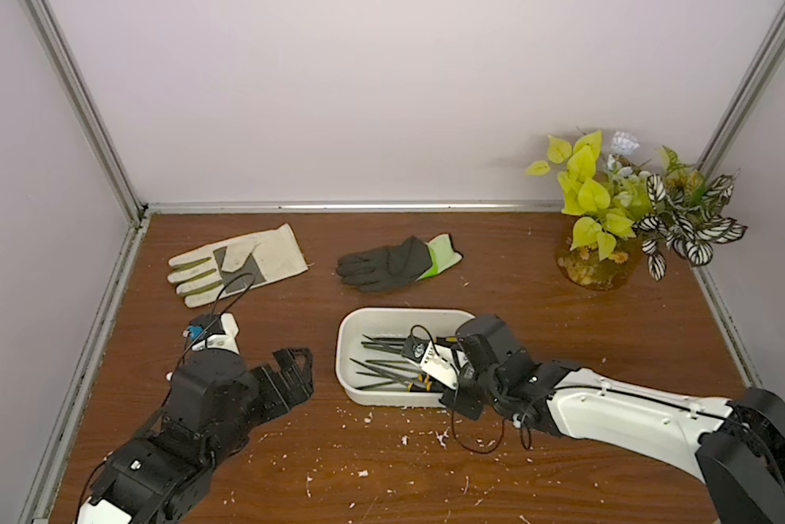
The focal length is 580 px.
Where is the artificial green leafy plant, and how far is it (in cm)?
(603, 209), 94.6 cm
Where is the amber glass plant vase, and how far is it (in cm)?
(582, 265), 109.7 cm
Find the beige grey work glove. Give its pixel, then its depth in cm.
(228, 266), 113.7 cm
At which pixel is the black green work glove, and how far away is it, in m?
(398, 265), 1.127 m
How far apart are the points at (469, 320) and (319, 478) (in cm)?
35.0
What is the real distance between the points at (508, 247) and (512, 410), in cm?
55.1
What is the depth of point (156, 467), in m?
0.528
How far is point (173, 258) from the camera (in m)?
1.160
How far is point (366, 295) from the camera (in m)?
1.098
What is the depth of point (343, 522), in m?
0.840
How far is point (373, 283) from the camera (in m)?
1.104
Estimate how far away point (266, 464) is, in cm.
89.3
